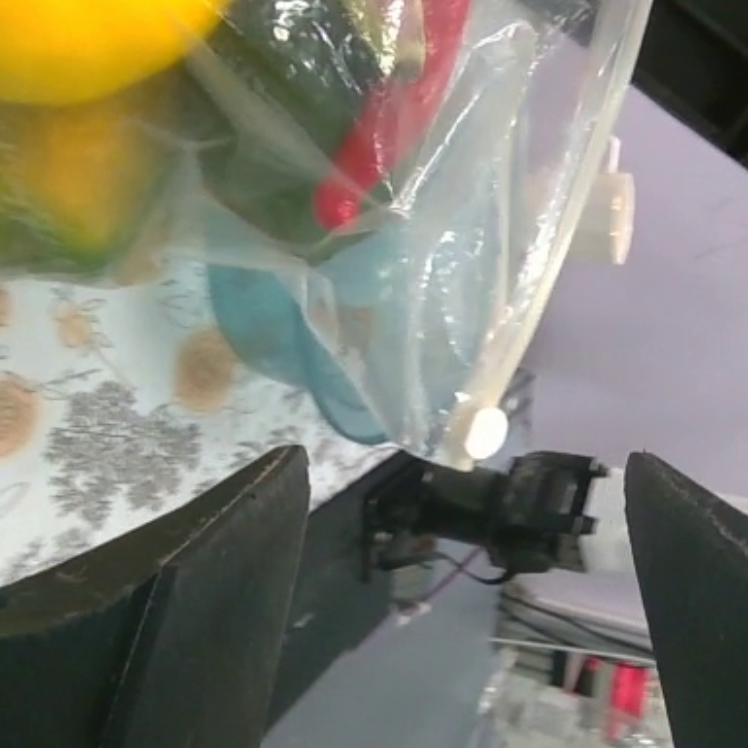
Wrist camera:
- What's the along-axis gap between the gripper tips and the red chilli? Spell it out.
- Six centimetres.
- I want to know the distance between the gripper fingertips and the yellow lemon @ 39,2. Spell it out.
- Eleven centimetres.
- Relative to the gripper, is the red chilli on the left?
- Yes.
